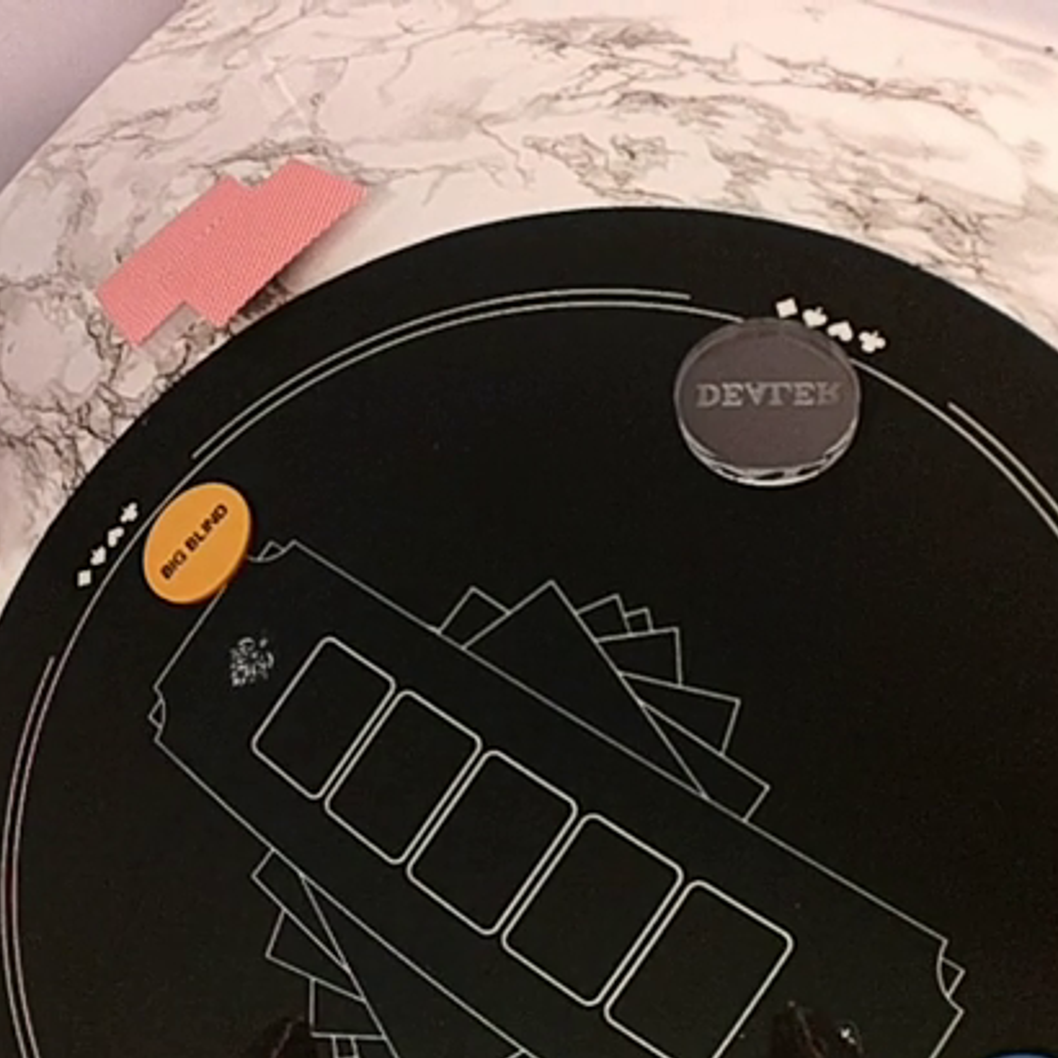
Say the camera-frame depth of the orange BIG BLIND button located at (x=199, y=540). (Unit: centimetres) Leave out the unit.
31.6

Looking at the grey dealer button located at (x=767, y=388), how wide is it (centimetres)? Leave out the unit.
5.8

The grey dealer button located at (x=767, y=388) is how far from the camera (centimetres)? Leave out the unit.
27.3

